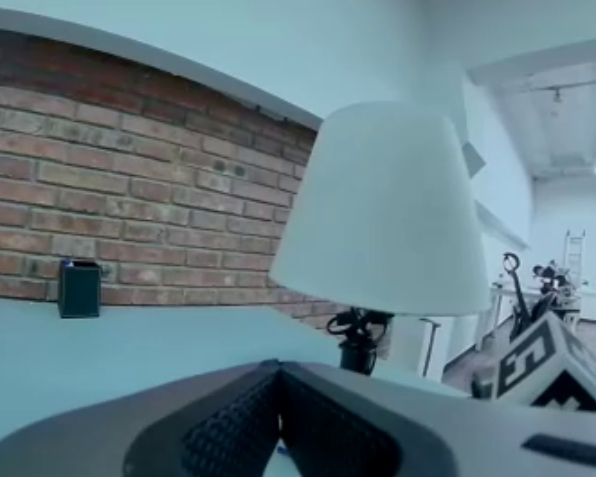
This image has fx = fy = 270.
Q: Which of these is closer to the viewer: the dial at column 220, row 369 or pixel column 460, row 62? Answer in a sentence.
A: I'd need a view that shows the dial, and this one doesn't.
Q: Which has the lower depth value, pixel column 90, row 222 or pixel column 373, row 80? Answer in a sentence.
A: Pixel column 90, row 222 is in front.
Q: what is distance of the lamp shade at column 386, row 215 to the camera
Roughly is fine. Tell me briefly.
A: Close to 8 inches.
